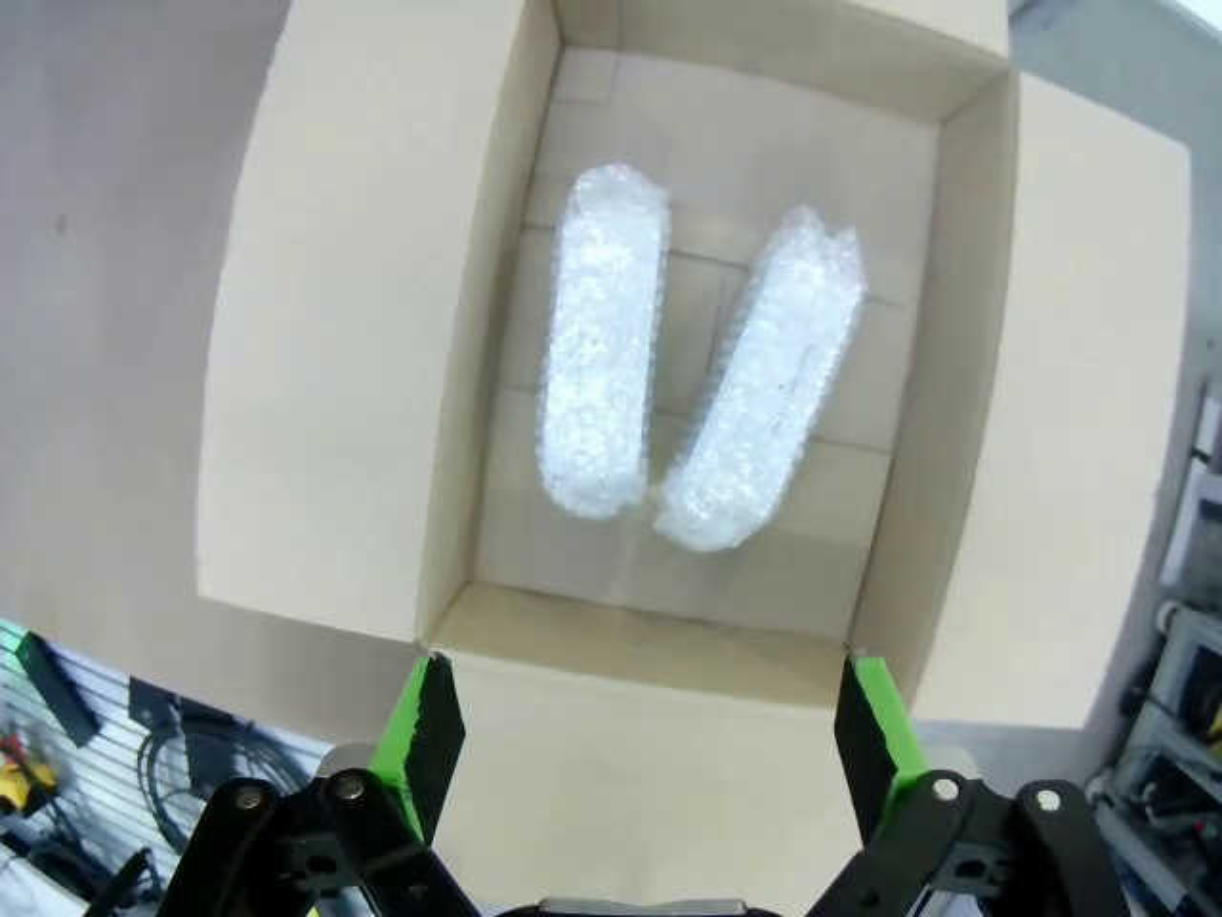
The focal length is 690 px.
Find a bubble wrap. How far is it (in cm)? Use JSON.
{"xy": [722, 488], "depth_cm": 32.6}
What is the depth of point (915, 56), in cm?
29.9
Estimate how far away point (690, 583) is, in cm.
41.9
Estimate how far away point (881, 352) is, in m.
0.394
